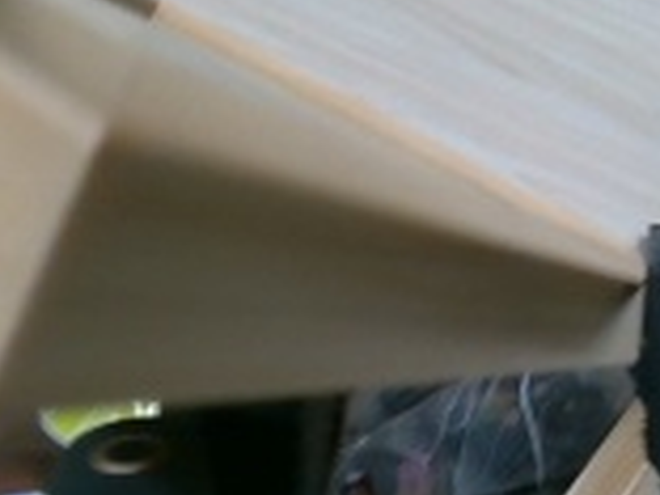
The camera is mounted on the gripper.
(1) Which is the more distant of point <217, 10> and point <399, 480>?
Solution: point <217, 10>
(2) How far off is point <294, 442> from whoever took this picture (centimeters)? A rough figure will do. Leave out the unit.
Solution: 7
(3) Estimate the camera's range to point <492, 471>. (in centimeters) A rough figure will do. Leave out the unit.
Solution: 23
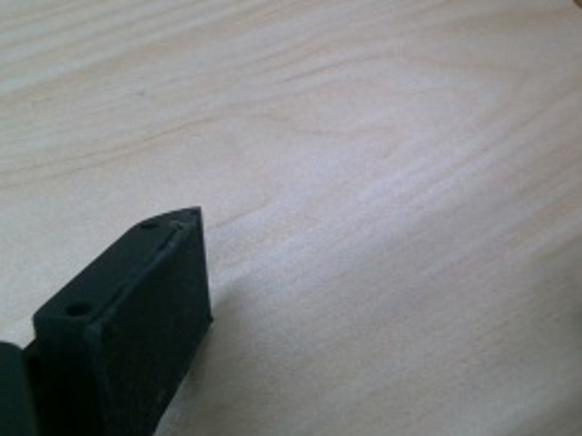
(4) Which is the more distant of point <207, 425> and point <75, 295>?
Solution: point <207, 425>
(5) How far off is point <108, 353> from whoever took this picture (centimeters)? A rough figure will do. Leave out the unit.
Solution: 6
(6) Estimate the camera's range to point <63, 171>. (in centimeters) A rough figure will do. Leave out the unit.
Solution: 13
